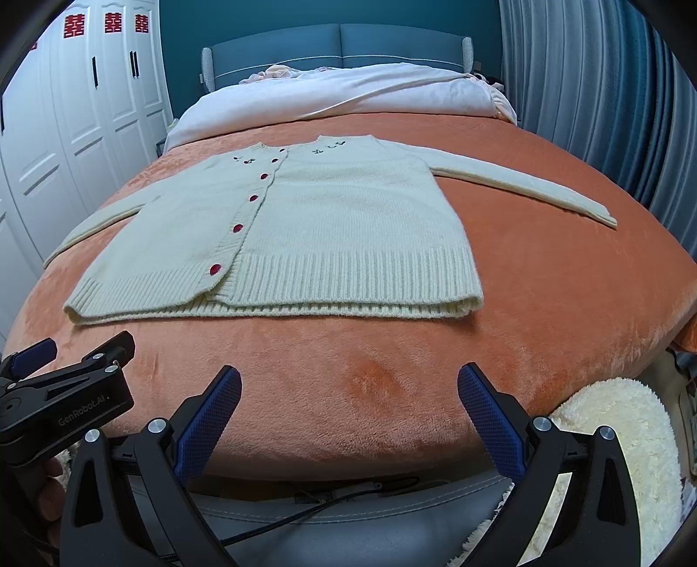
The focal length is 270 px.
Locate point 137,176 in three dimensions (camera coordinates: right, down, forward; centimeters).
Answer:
(-68.8, -37.9, 60.8)

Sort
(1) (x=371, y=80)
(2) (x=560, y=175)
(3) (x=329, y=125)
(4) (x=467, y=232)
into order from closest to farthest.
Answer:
(4) (x=467, y=232) < (2) (x=560, y=175) < (3) (x=329, y=125) < (1) (x=371, y=80)

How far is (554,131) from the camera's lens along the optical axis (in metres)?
1.135

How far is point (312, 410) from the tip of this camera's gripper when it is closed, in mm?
52

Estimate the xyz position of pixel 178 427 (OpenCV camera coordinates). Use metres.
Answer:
(-0.053, 0.041, 0.063)

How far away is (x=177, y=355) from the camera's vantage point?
0.178 meters

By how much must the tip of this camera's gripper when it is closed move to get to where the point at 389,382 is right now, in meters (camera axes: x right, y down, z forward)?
(0.024, 0.021, 0.038)

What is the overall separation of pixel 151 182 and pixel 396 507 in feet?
2.617

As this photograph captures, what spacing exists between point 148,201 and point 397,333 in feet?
1.659

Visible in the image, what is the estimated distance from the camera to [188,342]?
0.186m

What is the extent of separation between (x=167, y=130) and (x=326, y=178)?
2.095 meters

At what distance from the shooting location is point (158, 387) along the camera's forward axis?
16.1cm

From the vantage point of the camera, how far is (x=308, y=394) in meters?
0.163

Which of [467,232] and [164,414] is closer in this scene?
[164,414]

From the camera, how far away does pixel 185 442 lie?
59mm

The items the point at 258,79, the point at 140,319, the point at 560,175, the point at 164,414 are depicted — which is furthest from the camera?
the point at 258,79

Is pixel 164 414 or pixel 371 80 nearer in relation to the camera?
pixel 164 414

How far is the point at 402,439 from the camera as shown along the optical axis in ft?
0.479

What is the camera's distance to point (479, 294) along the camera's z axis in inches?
6.86

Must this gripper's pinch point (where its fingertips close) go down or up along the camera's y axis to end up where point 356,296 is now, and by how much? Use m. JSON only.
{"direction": "up", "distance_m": 0.035}

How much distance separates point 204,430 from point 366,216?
24.7 centimetres

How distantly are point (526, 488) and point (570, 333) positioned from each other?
210 millimetres

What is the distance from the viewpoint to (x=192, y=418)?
69mm

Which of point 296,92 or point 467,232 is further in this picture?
point 296,92

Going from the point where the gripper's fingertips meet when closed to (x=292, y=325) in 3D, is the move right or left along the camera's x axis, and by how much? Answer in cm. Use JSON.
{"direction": "left", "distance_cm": 4.3}

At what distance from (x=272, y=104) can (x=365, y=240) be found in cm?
94.0

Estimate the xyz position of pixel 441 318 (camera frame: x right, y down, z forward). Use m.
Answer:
(0.066, 0.018, 0.189)
